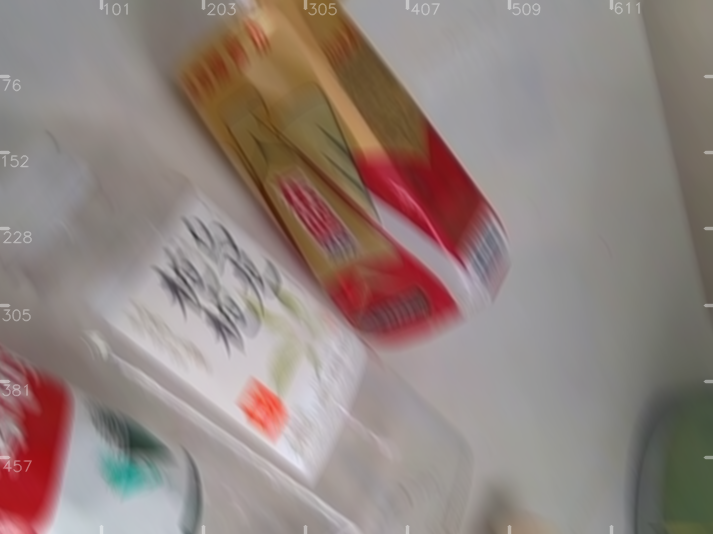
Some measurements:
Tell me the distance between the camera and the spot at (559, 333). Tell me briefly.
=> About 42.3 cm from the camera.
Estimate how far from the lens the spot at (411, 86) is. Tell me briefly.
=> About 37.3 cm from the camera.
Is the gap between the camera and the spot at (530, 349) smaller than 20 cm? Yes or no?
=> No.
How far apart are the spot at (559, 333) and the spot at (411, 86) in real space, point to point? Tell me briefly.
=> Approximately 17.4 cm.
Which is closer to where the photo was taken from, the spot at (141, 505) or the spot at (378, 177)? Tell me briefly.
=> Pretty sure it's the spot at (141, 505).
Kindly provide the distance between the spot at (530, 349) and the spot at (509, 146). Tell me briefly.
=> It comes to 12.5 cm.
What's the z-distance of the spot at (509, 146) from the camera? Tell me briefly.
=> It's roughly 43.0 cm from the lens.
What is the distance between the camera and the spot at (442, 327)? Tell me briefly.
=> I'd say 34.5 cm.
